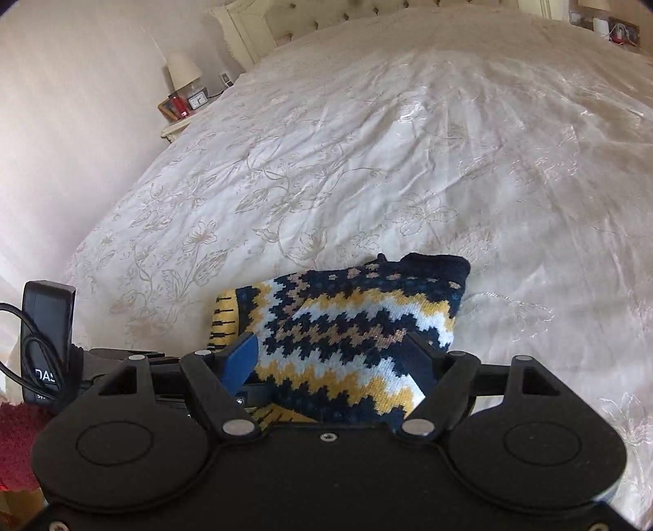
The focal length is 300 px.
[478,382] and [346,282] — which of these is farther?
[346,282]

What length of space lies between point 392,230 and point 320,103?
0.478 meters

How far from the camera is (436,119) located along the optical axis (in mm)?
429

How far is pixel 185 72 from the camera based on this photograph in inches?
55.84

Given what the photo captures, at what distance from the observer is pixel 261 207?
0.430 meters

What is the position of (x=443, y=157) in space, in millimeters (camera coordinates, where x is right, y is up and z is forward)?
(146, 146, 359)

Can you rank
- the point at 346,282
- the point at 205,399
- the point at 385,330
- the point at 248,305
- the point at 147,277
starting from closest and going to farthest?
the point at 205,399 < the point at 385,330 < the point at 346,282 < the point at 248,305 < the point at 147,277

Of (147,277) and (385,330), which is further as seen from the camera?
(147,277)

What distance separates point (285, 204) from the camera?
1.351 feet

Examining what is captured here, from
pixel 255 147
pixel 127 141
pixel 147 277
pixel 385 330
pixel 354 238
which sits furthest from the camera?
pixel 127 141

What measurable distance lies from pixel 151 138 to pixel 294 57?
1058 mm

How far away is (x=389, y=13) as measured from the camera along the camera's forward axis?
3.468 ft

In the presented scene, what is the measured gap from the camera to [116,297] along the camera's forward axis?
41.2cm

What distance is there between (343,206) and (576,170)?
29.4 centimetres

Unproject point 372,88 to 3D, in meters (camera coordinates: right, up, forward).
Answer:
(0.097, 0.418, 0.613)

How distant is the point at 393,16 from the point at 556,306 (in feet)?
4.322

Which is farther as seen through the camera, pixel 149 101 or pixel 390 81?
pixel 149 101

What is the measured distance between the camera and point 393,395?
0.167 meters

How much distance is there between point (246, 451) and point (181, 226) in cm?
50.2

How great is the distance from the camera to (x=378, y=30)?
3.040 ft

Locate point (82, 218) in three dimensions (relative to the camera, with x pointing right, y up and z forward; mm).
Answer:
(-1252, 254, 1135)

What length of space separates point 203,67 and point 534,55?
6.030 feet

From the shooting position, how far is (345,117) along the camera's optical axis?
0.544 m
